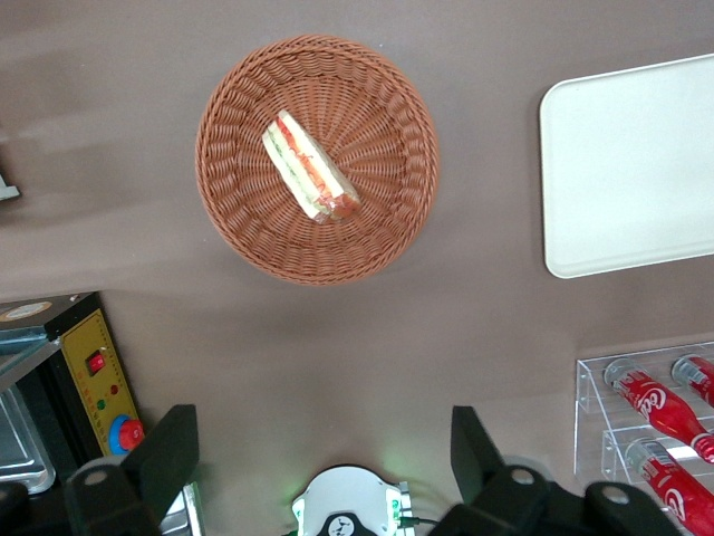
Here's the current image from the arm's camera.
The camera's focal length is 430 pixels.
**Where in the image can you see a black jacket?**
I can't spot any black jacket.

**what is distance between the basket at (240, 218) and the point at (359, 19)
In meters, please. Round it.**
0.28 m

